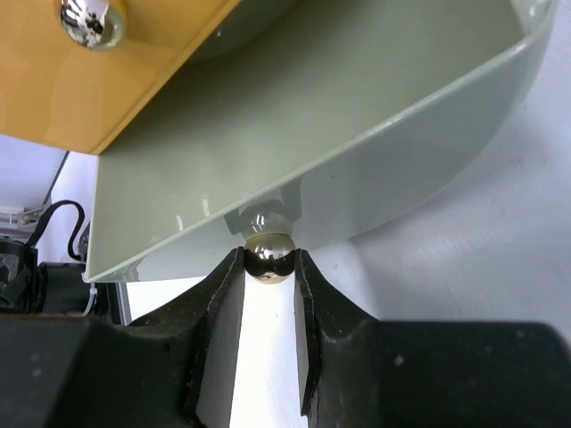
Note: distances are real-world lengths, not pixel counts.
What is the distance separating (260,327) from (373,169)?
16.0 centimetres

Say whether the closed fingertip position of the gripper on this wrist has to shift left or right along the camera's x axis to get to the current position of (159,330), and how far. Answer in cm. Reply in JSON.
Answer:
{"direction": "left", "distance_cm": 1.7}

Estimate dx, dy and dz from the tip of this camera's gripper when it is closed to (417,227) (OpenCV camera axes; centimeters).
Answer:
(7.0, -1.2, 2.0)

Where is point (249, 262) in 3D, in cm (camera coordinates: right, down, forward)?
(-1.5, 1.7, 14.1)

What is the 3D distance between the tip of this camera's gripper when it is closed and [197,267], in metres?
0.045

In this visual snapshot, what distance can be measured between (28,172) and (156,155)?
54.4 centimetres

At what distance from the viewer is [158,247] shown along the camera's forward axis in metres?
0.139

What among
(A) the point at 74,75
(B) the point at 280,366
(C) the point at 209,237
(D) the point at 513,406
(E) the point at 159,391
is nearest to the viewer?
(D) the point at 513,406

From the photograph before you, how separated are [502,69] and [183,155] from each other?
0.193 metres

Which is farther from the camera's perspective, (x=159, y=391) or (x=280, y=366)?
(x=280, y=366)

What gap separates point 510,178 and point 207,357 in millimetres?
140

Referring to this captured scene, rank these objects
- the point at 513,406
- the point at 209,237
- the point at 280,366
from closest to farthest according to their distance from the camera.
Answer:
1. the point at 513,406
2. the point at 209,237
3. the point at 280,366

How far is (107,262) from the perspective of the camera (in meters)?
0.190

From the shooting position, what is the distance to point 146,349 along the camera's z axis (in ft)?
0.143

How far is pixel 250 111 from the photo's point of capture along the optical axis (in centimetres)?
22.1

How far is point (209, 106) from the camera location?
23.5cm

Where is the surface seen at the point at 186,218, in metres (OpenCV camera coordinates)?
(-0.062, 0.000, 0.216)

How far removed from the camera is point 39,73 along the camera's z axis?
154mm

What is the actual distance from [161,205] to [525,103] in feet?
0.643

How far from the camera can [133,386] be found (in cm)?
4.5

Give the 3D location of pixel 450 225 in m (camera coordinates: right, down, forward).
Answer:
(0.075, 0.003, 0.159)

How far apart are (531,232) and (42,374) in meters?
0.161

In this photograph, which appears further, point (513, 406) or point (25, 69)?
point (25, 69)

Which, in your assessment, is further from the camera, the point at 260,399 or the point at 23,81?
the point at 260,399

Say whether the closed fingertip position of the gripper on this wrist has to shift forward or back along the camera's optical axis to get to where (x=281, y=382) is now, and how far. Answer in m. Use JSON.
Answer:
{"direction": "forward", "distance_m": 0.064}

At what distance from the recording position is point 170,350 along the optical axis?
4.9cm

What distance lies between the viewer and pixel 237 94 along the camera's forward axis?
227mm
